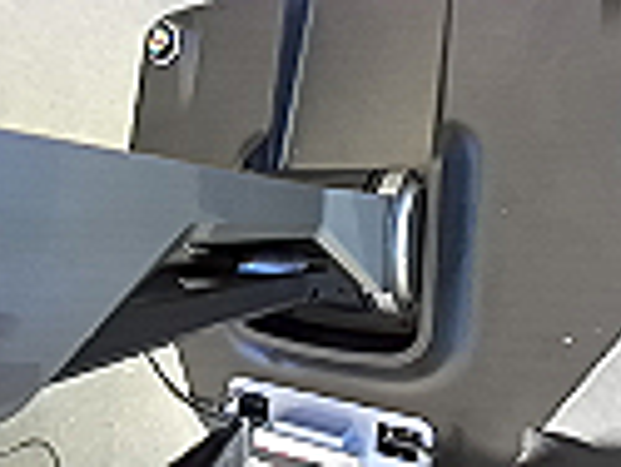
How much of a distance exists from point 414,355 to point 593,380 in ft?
0.446

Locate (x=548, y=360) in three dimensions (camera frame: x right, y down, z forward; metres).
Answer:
(0.185, 0.099, 0.342)

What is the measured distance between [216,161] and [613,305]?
0.416 m

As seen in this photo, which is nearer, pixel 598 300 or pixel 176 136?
pixel 598 300

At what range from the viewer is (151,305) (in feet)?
0.574

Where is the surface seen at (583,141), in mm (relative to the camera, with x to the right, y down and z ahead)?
(219, -74, 352)

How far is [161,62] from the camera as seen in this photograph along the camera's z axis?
587 mm

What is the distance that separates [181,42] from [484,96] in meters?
0.386

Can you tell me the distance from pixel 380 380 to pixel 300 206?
0.226m

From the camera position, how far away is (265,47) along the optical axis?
20.52 inches

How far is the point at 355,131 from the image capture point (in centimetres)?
48.9

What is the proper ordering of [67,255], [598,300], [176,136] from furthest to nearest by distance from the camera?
[176,136]
[598,300]
[67,255]

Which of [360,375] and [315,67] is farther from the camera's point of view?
[315,67]

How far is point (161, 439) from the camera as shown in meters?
0.929

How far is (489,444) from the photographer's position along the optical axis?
0.357 m

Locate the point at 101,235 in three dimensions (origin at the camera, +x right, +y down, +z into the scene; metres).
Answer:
(-0.065, 0.001, 0.144)

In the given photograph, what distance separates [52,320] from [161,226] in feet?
0.167

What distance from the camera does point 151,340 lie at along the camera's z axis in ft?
0.580

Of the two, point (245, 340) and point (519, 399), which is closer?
point (519, 399)

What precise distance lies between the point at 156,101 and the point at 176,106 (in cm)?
3.6

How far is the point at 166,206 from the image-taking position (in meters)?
0.171

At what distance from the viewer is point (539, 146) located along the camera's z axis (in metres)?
0.364

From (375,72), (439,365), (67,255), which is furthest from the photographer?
(375,72)
